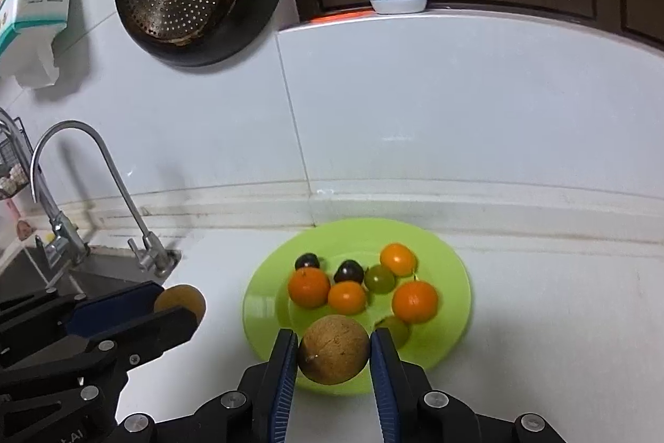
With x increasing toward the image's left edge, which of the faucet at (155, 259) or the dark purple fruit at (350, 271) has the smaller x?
the dark purple fruit
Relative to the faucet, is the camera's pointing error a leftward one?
no
